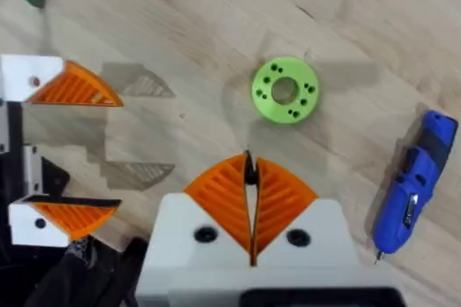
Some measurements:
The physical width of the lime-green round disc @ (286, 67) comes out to 8.9 centimetres.
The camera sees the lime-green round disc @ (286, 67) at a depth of 42.6 centimetres.
